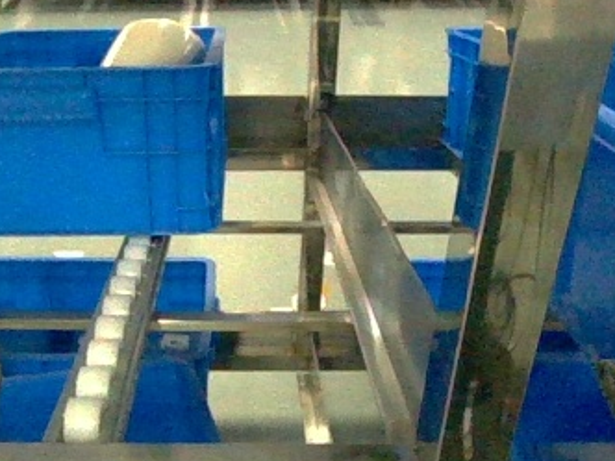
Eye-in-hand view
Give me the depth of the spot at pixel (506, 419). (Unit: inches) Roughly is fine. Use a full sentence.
The camera is separated from the spot at pixel (506, 419) by 15in.
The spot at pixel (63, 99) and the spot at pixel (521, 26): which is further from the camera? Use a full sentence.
Measured from the camera, the farther of the spot at pixel (63, 99) and the spot at pixel (521, 26) is the spot at pixel (63, 99).
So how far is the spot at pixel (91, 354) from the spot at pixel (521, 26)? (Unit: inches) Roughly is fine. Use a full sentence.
The segment joining the spot at pixel (91, 354) and the spot at pixel (521, 26) has a length of 15in.
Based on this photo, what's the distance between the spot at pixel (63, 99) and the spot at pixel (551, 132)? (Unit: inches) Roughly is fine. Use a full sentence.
Taking depth into account, the spot at pixel (63, 99) and the spot at pixel (551, 132) are 18in apart.
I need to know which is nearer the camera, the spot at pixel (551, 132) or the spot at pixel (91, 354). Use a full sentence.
Comparing the spot at pixel (551, 132) with the spot at pixel (91, 354), the nearer to the camera is the spot at pixel (551, 132).
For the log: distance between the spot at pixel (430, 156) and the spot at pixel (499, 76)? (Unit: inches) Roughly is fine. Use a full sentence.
The 3D distance between the spot at pixel (430, 156) and the spot at pixel (499, 76) comes to 31in.
